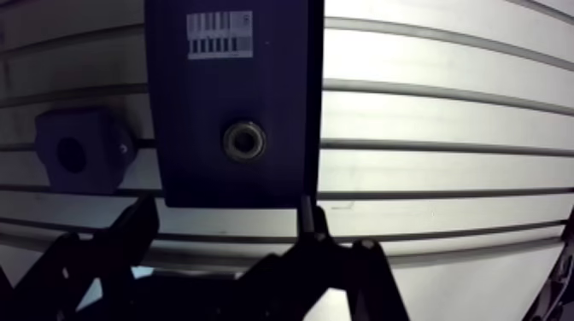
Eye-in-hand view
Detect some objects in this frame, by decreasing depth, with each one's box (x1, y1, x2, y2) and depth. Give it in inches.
1. dark blue box: [146, 0, 324, 207], 9.6 in
2. purple plastic bracket: [35, 108, 137, 195], 9.6 in

